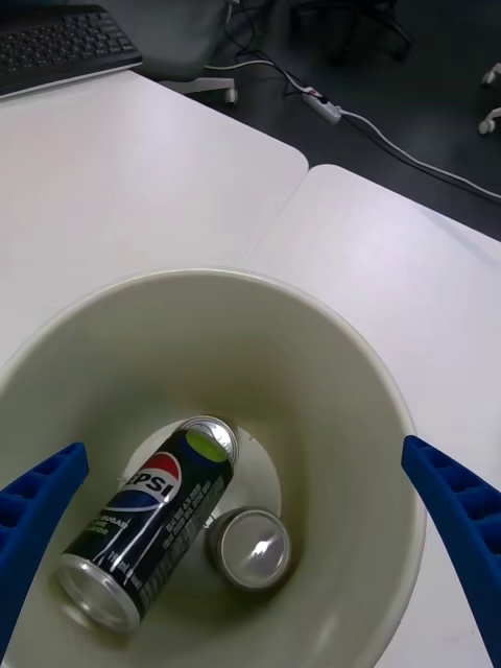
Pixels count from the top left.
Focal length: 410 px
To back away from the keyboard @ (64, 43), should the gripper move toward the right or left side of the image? right
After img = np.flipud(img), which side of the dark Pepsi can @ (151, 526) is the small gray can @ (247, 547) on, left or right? right
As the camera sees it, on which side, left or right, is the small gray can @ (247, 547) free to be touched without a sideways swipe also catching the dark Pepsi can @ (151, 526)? right
